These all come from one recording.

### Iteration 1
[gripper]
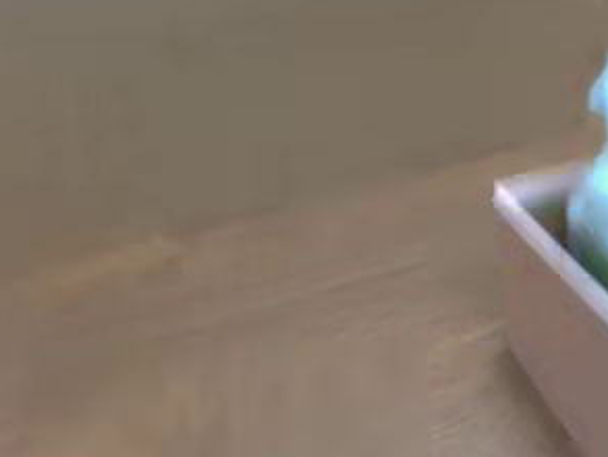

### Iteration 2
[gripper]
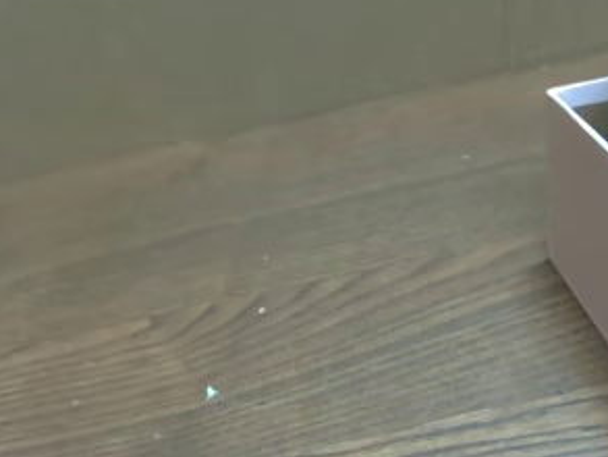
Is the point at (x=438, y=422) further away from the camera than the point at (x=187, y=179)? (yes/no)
No

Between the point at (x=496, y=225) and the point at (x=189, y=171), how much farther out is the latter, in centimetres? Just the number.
14.0

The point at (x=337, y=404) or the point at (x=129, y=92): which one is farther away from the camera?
point at (x=129, y=92)

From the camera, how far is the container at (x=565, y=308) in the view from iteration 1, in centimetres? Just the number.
30.1

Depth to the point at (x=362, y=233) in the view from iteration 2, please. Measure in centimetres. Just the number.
43.9

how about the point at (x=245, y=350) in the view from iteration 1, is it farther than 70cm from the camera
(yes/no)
No

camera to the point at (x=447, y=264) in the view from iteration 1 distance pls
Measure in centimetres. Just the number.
49.2

